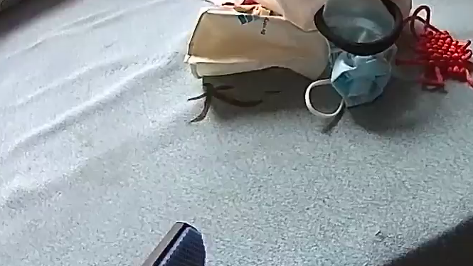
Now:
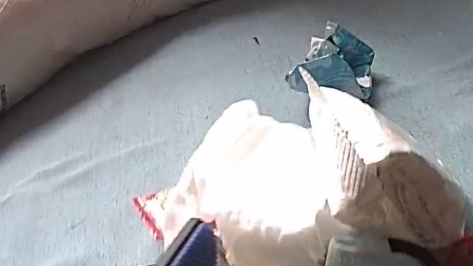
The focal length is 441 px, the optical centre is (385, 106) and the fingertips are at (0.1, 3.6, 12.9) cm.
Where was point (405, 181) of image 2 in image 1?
out of view
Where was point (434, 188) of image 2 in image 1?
out of view
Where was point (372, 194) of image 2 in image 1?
out of view
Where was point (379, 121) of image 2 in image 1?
out of view
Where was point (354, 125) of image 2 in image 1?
out of view
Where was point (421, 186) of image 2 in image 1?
out of view
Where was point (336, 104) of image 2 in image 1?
out of view
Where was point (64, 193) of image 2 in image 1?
[95, 31]
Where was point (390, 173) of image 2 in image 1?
out of view
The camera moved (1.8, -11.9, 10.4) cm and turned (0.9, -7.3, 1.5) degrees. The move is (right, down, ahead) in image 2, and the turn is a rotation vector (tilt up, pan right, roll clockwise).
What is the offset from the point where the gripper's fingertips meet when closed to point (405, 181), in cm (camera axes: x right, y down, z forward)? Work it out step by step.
Match in image 1: out of view, so can't triangulate
Depth by eye ≈ 15.8 cm
Right of the camera = (x - centre x) × depth / focal length = (405 - 385) × 15.8 / 441 = 0.7 cm
Down from the camera = (y - centre y) × depth / focal length = (181 - 106) × 15.8 / 441 = 2.7 cm
From the fingertips = (right, down, depth) - fingertips = (0.7, 2.7, 15.8) - (0.1, 3.6, 12.9) = (0.6, -0.9, 2.9) cm
Is that point where the fingertips would close? no
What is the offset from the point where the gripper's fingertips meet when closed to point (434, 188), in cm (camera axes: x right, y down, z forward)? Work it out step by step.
Match in image 1: out of view, so can't triangulate
Depth by eye ≈ 16.9 cm
Right of the camera = (x - centre x) × depth / focal length = (434 - 385) × 16.9 / 441 = 1.9 cm
Down from the camera = (y - centre y) × depth / focal length = (188 - 106) × 16.9 / 441 = 3.1 cm
From the fingertips = (right, down, depth) - fingertips = (1.9, 3.1, 16.9) - (0.1, 3.6, 12.9) = (1.8, -0.5, 4.0) cm
Is that point where the fingertips would close? no
